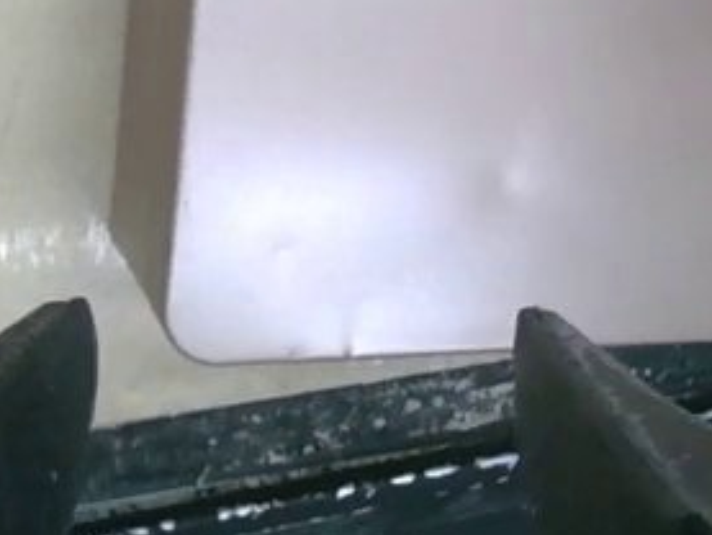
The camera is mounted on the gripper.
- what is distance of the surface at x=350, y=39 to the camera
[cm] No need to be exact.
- 24 cm
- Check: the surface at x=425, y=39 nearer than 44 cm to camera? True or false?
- true
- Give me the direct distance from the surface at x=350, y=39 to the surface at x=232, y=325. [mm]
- 71 mm
